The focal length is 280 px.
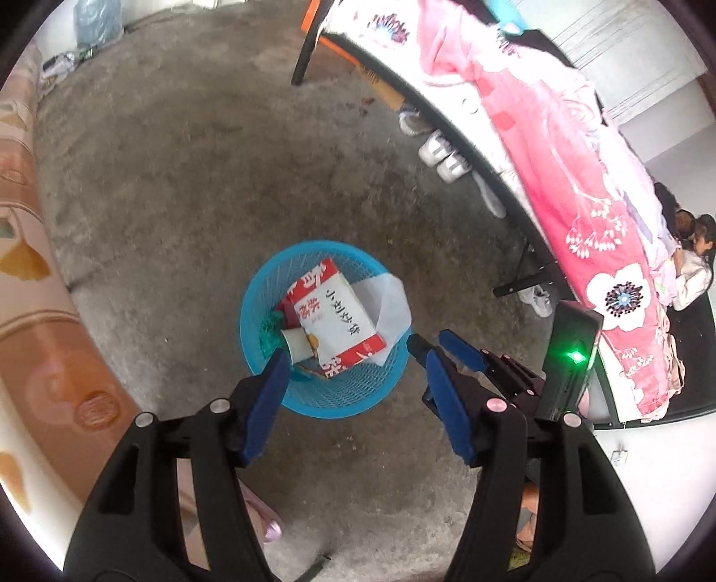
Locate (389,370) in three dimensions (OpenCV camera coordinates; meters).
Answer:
(0.047, 0.134, 0.415)

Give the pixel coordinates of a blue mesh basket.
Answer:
(264,309)

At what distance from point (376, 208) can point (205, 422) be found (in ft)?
2.431

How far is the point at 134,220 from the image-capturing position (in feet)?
1.526

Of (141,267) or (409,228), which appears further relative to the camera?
(409,228)

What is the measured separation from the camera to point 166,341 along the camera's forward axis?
0.449 meters

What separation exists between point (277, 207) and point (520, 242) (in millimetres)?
998

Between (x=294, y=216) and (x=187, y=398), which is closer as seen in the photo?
(x=187, y=398)

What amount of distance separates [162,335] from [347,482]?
1.708 feet

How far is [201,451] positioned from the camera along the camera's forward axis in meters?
0.054

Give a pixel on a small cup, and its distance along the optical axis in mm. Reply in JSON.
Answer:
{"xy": [298, 343], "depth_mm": 470}

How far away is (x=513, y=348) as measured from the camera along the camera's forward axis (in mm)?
860

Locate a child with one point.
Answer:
[694, 269]

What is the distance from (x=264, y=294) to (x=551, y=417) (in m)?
0.380

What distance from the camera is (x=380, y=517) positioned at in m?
0.519

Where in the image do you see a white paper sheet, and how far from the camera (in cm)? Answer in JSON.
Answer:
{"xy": [394, 305], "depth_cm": 44.0}

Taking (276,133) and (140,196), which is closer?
(140,196)

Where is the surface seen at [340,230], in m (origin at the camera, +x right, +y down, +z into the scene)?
(-0.049, -0.139, 0.687)

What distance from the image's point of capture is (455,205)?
91.3 cm

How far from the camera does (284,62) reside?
79.3 cm

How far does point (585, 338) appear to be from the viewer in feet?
0.354

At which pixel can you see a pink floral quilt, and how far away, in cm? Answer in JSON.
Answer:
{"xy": [560, 148], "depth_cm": 42.6}
